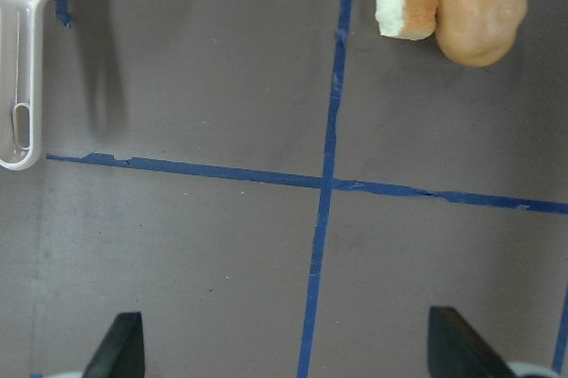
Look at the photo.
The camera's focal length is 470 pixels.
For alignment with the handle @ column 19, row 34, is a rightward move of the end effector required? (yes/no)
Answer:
No
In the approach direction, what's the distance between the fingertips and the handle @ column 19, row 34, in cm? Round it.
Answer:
About 19 centimetres
